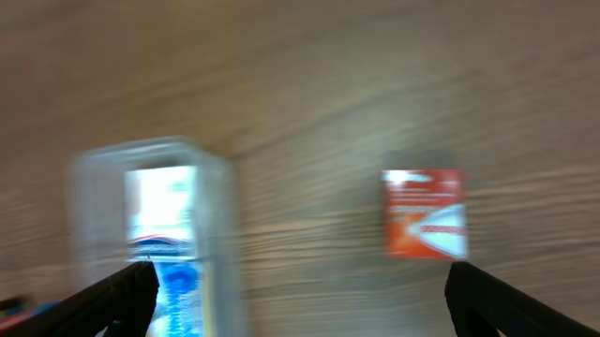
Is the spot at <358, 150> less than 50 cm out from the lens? yes
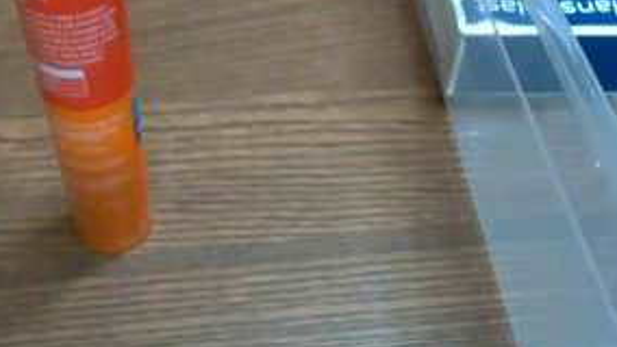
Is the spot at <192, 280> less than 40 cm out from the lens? yes
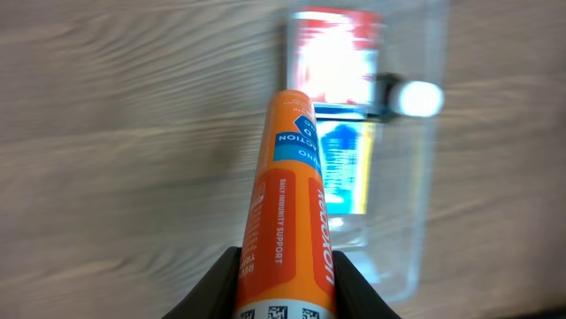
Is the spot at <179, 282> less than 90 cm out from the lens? yes
